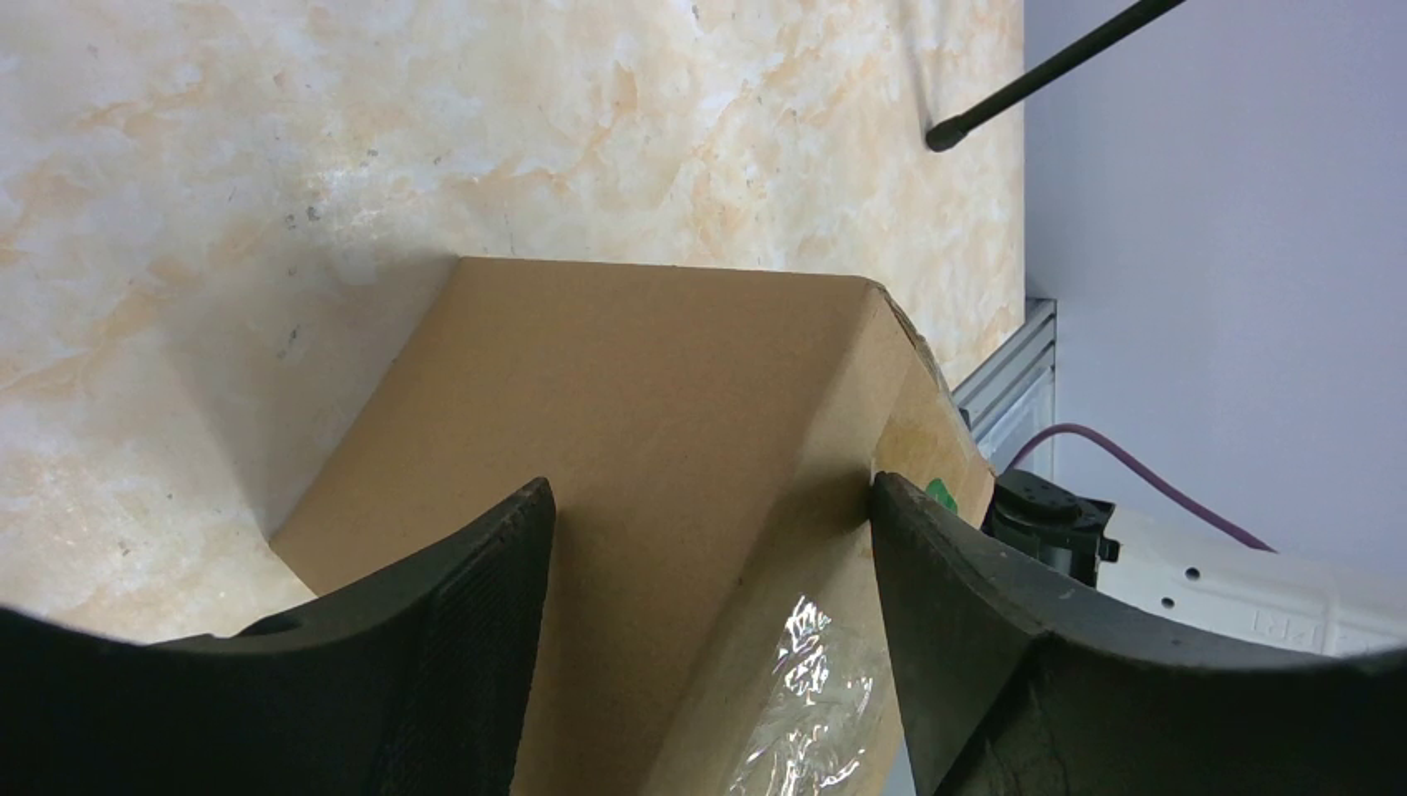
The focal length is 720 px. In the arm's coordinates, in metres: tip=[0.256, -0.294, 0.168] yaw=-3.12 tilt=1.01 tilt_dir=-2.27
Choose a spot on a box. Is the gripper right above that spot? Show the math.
Box: pixel (705, 397)
Spot straight below the gripper: (398, 395)
Offset right in the picture ≈ -0.003 m
Offset up in the picture ≈ 0.020 m
Picture right, in the arm's axes = (cos(yaw), sin(yaw)) = (cos(-3.12), sin(-3.12)) = (-1.000, -0.022)
Picture up, in the arm's axes = (-sin(yaw), cos(yaw)) = (0.022, -1.000)
Move = offset right × picture right + offset up × picture up = -0.003 × (-1.000, -0.022) + 0.020 × (0.022, -1.000) = (0.003, -0.020) m
Goal = tip + move = (0.256, -0.294) + (0.003, -0.020) = (0.259, -0.314) m
Distance to move = √(0.003² + (-0.020)²) = 0.02022 m
Lined up (within 0.02 m)? 0.02022 ≥ 0.02, so no
